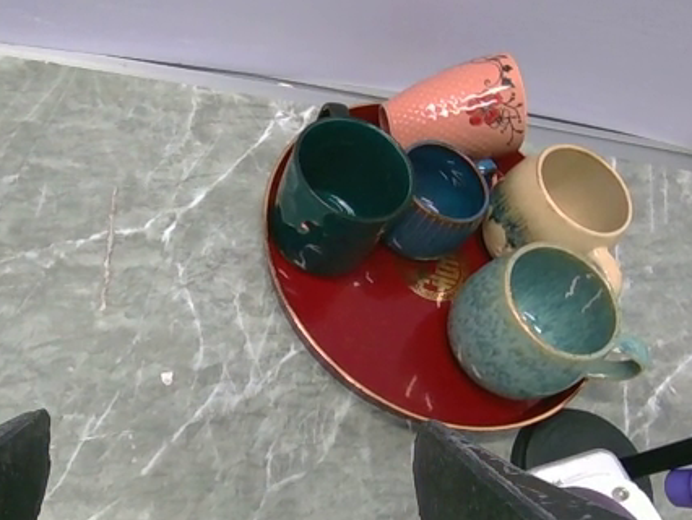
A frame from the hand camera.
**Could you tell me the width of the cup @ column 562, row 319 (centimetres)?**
12 centimetres.

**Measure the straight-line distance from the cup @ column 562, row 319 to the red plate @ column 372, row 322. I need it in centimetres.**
14 centimetres.

